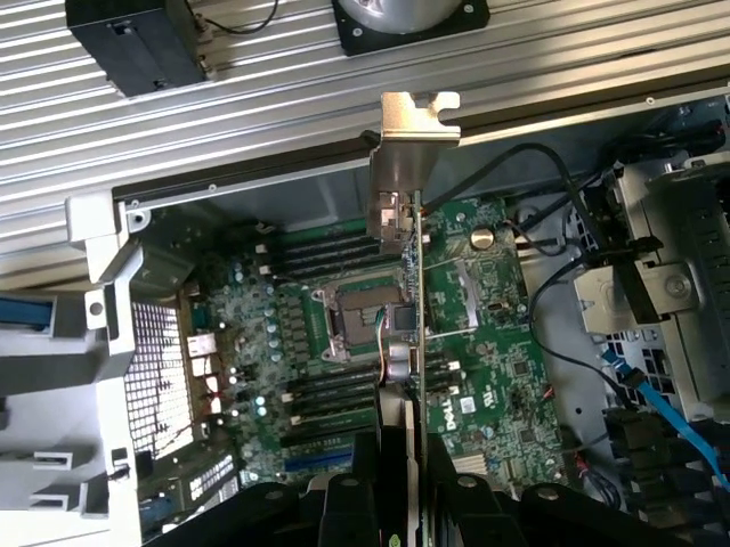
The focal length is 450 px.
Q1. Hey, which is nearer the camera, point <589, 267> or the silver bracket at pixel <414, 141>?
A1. The silver bracket at pixel <414, 141>.

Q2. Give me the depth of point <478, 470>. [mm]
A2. 383 millimetres.

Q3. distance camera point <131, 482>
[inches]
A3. 10.0 inches.

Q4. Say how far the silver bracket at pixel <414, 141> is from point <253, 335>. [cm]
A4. 33.0 centimetres.

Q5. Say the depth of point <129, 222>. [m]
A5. 0.278 metres.

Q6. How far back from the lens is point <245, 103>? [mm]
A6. 465 millimetres.

